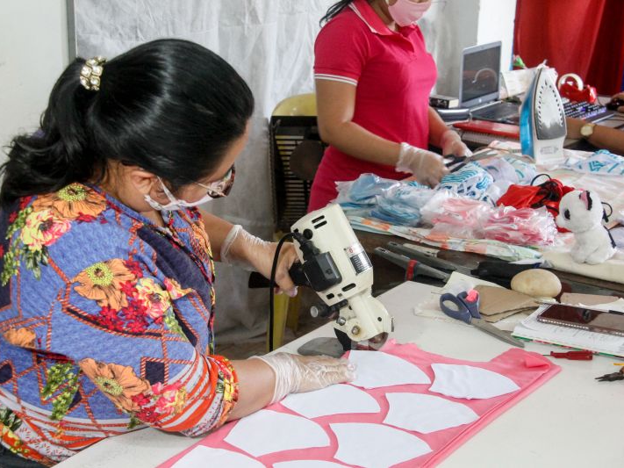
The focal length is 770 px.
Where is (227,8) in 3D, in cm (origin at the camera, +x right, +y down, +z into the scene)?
(-35, -94, 319)

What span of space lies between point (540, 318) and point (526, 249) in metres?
0.42

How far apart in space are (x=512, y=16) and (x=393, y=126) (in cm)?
247

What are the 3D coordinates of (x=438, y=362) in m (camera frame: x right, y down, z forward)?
(0.25, 0.26, 1.54)

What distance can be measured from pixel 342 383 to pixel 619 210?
4.41ft

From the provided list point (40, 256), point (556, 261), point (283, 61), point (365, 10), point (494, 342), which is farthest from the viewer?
point (283, 61)

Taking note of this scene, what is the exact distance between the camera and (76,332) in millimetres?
1142

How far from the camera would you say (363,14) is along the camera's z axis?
8.40 feet

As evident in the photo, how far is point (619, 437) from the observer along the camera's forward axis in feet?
4.23

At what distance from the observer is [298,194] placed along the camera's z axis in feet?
11.4

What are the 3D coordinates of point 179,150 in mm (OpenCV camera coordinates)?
(-202, -127, 1171)

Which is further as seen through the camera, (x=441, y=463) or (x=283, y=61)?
(x=283, y=61)

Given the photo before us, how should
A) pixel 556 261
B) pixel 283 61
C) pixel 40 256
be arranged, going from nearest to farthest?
pixel 40 256
pixel 556 261
pixel 283 61

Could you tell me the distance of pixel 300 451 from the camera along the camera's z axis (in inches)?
48.8

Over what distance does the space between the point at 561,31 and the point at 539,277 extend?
12.2ft

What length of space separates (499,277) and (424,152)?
0.74m

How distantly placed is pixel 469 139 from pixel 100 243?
2.62 metres

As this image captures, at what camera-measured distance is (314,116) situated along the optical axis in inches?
133

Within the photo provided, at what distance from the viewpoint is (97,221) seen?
1.19 m

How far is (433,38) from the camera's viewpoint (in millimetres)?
4382

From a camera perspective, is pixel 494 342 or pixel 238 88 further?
pixel 494 342

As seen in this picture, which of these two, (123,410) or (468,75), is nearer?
(123,410)

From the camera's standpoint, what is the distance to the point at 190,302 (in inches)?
51.5
